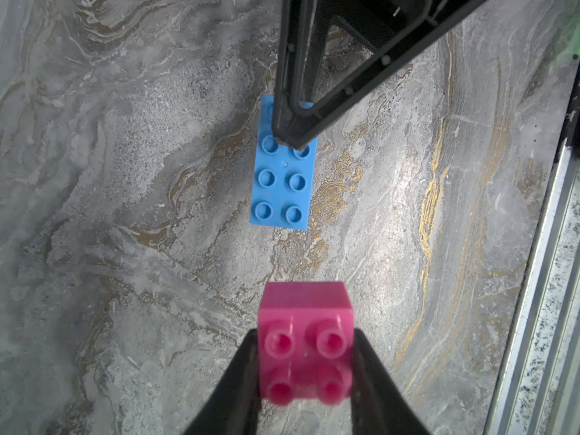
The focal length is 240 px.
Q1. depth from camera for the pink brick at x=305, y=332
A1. about 8.1 cm

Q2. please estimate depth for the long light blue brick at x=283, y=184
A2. about 12.7 cm

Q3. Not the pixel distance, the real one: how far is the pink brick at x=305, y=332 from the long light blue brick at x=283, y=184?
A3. about 6.9 cm

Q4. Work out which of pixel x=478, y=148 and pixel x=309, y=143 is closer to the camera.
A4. pixel x=309, y=143

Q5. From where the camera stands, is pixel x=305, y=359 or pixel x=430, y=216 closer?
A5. pixel x=305, y=359

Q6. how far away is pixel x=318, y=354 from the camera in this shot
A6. about 8.3 cm

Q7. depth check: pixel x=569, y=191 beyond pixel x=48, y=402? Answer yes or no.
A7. no

